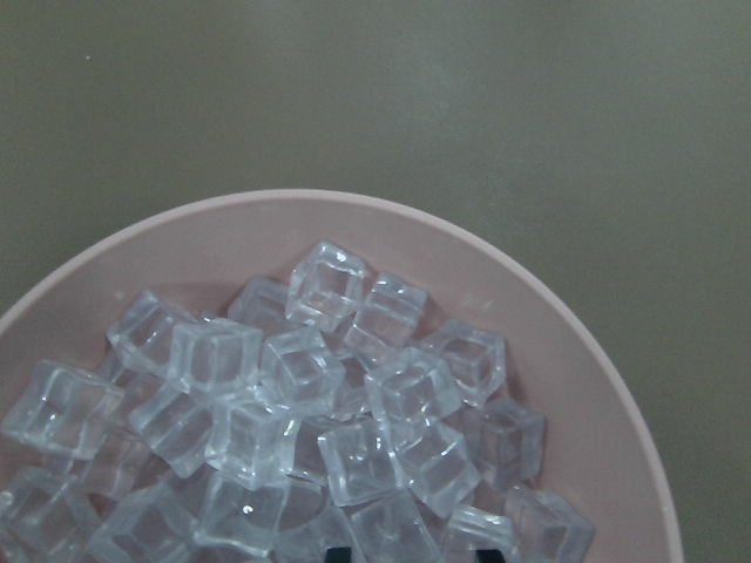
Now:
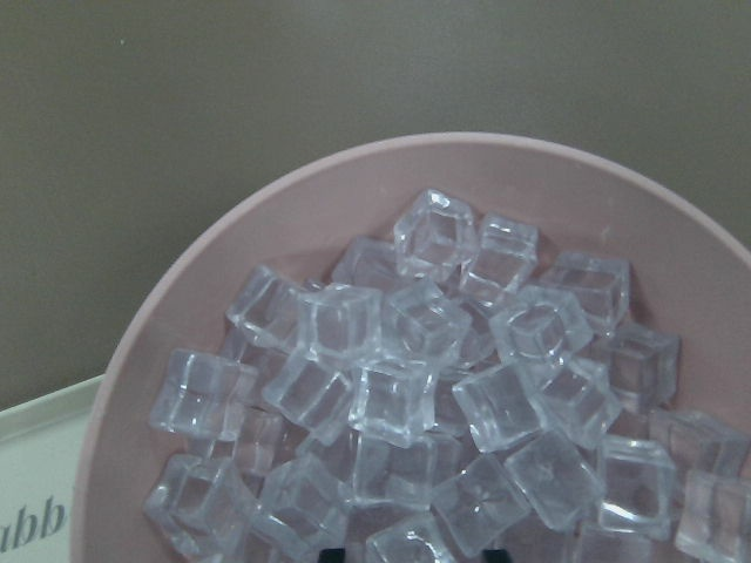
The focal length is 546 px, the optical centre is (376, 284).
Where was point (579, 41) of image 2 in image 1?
[522, 123]
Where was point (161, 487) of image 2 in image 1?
[6, 495]
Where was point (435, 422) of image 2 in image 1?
[296, 469]
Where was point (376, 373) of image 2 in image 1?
[237, 412]
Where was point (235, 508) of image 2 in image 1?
[75, 527]
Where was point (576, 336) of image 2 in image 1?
[444, 402]
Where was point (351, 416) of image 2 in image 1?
[209, 452]
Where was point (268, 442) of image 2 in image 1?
[133, 466]
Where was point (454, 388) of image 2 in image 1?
[320, 437]
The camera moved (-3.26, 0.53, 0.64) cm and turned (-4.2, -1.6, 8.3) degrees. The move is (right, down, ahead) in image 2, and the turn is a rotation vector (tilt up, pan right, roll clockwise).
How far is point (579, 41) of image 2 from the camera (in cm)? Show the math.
In image 1: (522, 123)
Lens distortion: small
Without the rotation = (522, 123) rotated by (4.2, 1.6, -8.3) degrees = (514, 56)
Disparity in x = 514 - 579 = -65 px
Pixels from centre = 514 - 376 = 138 px
Depth = (focal length * move right - pixels from centre * move ahead) / disparity = (546 * (-3.26) - 138 * 0.64) / (-65) = (-1779.96 - 88.32) / (-65) = -1868.28 / (-65) = 28.7 cm
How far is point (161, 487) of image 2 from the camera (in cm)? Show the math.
In image 1: (6, 495)
Lens distortion: small
Without the rotation = (6, 495) rotated by (4.2, 1.6, -8.3) degrees = (67, 494)
Disparity in x = 67 - 161 = -94 px
Pixels from centre = 67 - 376 = -309 px
Depth = (focal length * move right - pixels from centre * move ahead) / disparity = (546 * (-3.26) - (-309) * 0.64) / (-94) = (-1779.96 - (-197.76)) / (-94) = -1582.2 / (-94) = 16.8 cm
